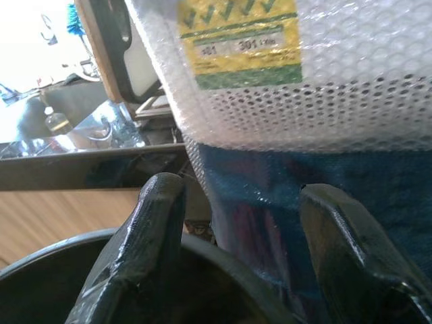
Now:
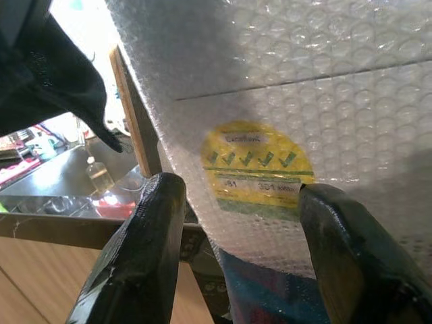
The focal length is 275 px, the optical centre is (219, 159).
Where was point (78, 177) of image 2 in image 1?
[37, 130]
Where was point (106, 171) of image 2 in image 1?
[68, 122]
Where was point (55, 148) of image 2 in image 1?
[4, 99]
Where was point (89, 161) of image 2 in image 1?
[47, 112]
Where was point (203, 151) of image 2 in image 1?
[179, 10]
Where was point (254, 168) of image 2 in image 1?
[235, 21]
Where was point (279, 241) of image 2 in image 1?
[260, 115]
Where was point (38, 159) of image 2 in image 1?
out of view
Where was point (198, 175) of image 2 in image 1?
[175, 48]
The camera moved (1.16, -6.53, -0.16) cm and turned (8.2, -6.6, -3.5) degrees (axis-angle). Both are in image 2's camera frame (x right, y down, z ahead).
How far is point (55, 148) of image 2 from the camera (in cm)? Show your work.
Same point in image 1: (4, 99)
Lens distortion: small
Without the rotation = (4, 99) rotated by (-8.2, 6.6, 3.5) degrees = (57, 131)
Parallax in y = 131 - 148 = -17 px
Pixels from centre = 131 - 159 = -28 px
Depth = (focal length * move down - pixels from centre * move ahead) / parallax = (275 * (-6.53) - (-28) * (-0.16)) / (-17) = (-1795.75 - 4.48) / (-17) = -1800.23 / (-17) = 105.9 cm
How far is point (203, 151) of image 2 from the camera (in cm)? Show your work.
Same point in image 1: (179, 10)
Lens distortion: small
Without the rotation = (179, 10) rotated by (-8.2, 6.6, 3.5) degrees = (220, 57)
Parallax in y = 57 - 151 = -94 px
Pixels from centre = 57 - 159 = -102 px
Depth = (focal length * move down - pixels from centre * move ahead) / parallax = (275 * (-6.53) - (-102) * (-0.16)) / (-94) = (-1795.75 - 16.32) / (-94) = -1812.07 / (-94) = 19.3 cm
